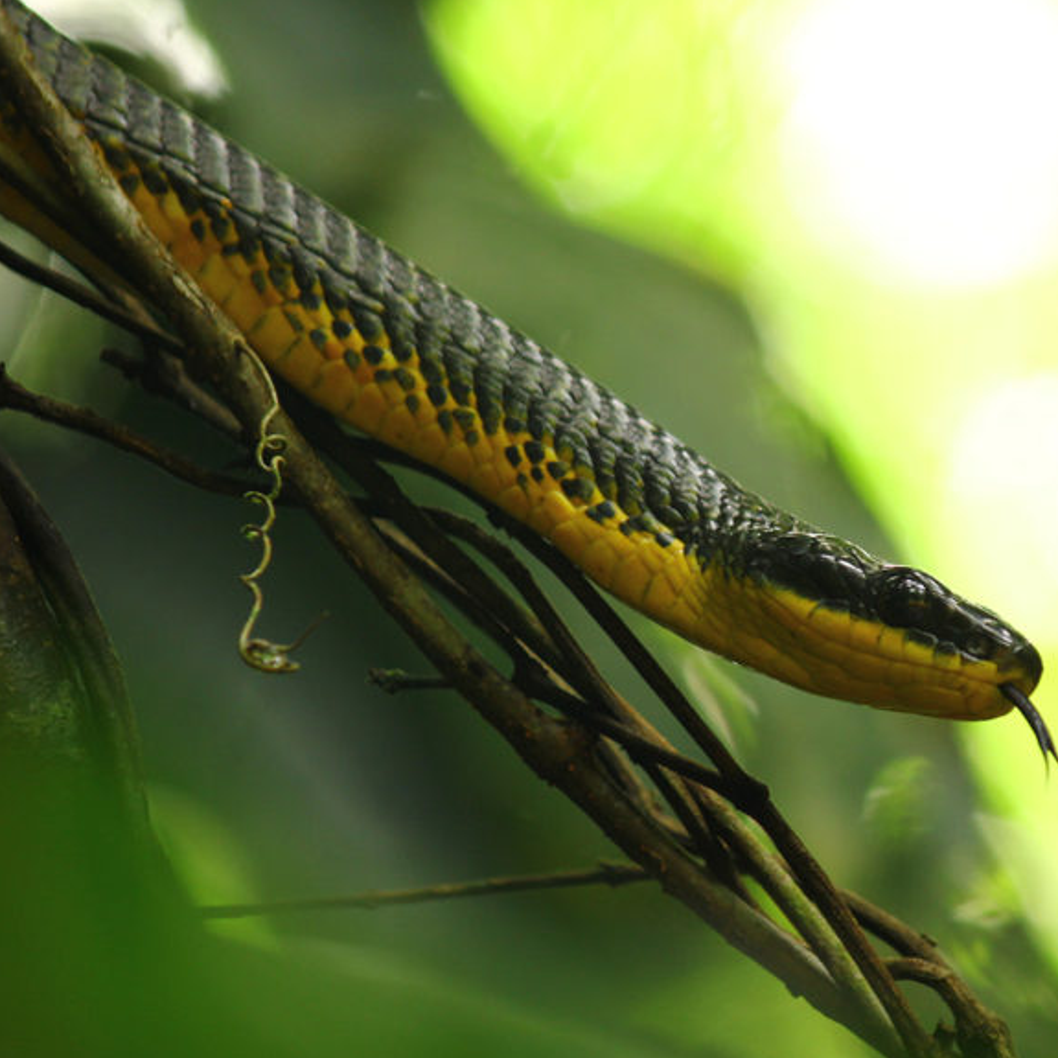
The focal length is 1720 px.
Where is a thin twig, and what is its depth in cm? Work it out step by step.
Position in the image: (444, 891)
Edge pixels: (199, 915), (648, 873)
Span in the image = √((648 − 199)² + (915 − 873)²) = 451 px
True span ≈ 7.5 cm
Depth = focal length × true span / span in the image = 1720 × 7.5 / 451 = 28.6 cm
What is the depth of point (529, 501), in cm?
34.1
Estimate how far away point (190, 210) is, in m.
0.34
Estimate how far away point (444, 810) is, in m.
0.35
